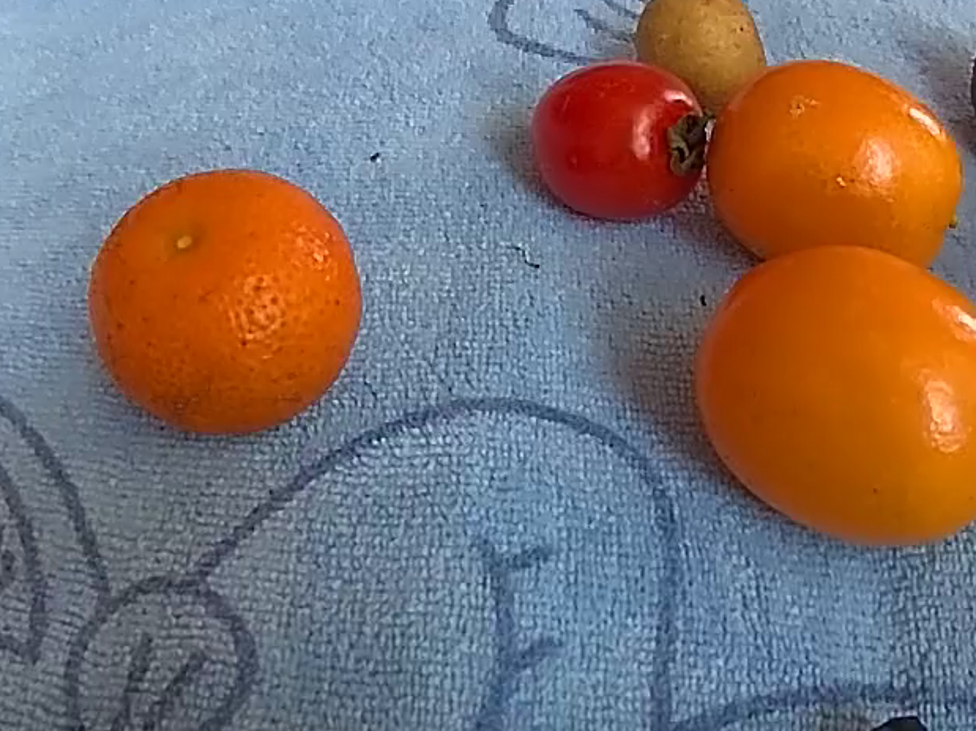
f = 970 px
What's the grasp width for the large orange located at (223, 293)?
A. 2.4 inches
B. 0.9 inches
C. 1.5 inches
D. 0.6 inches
C
